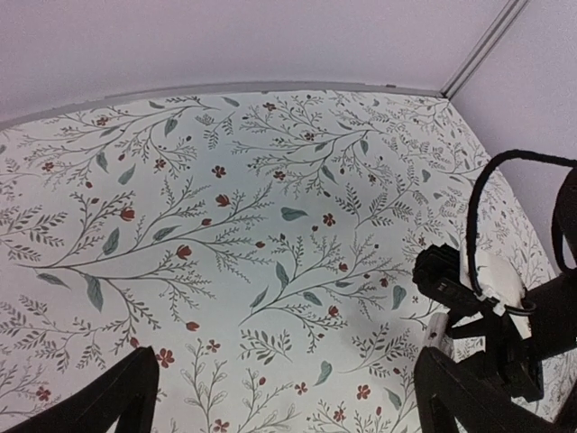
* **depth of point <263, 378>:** 256 mm
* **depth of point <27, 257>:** 234 mm
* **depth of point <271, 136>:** 406 mm
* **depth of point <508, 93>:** 564 mm
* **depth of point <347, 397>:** 265 mm
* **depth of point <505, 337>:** 171 mm
